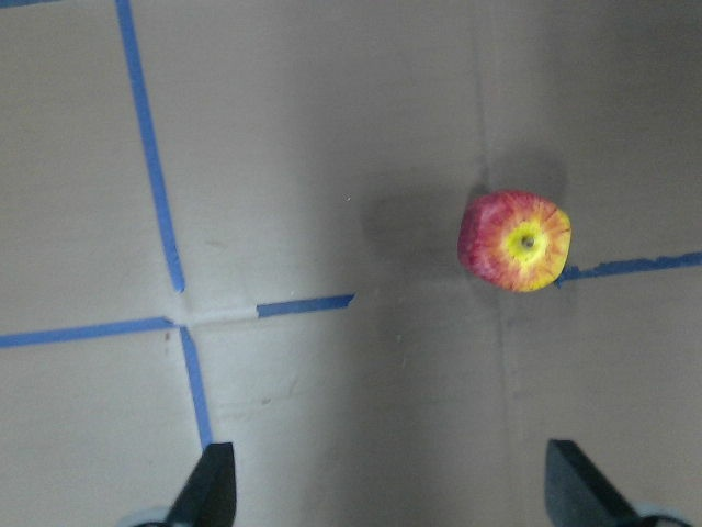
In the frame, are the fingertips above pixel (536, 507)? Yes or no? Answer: yes
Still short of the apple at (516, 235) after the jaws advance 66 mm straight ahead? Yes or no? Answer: yes
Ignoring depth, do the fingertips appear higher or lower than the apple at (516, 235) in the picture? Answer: lower
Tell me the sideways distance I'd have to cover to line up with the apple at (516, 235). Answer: 8.7 cm right
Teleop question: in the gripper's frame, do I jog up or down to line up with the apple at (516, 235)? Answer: up
